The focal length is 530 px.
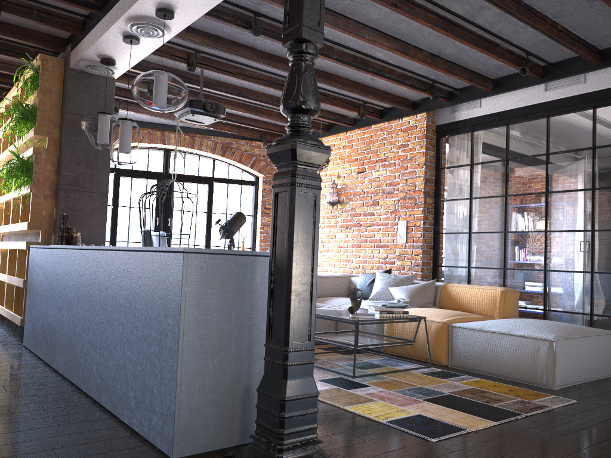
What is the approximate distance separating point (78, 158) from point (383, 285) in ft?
10.6

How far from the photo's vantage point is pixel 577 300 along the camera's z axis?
15.8 ft

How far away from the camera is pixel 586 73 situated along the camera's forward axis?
15.3ft

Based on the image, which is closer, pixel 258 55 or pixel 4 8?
pixel 4 8

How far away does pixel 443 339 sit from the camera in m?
4.32

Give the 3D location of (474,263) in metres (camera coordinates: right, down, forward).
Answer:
(1.81, 0.34, 5.68)

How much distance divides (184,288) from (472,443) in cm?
149

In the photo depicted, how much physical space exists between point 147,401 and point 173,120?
212 inches

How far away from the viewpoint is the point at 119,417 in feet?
8.31

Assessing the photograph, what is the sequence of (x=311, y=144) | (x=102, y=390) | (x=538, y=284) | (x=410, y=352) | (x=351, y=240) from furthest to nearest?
1. (x=351, y=240)
2. (x=538, y=284)
3. (x=410, y=352)
4. (x=102, y=390)
5. (x=311, y=144)

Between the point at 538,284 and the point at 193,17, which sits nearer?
the point at 193,17

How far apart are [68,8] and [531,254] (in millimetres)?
4661

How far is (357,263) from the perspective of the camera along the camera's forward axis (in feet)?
22.3

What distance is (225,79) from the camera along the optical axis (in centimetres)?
572

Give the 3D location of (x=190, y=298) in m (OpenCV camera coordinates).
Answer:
(-0.46, 0.26, 2.12)

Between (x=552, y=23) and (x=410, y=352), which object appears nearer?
(x=552, y=23)

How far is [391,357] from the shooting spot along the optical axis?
444 cm

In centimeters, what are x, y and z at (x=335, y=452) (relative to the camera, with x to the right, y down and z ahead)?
(13, 94, 224)

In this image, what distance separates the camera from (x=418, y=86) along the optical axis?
5432mm

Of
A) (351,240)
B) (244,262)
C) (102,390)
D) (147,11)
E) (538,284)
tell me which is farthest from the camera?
(351,240)

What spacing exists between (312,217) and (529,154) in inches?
154

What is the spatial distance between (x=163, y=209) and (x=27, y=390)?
5.15 metres

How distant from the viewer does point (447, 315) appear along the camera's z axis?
14.9 feet
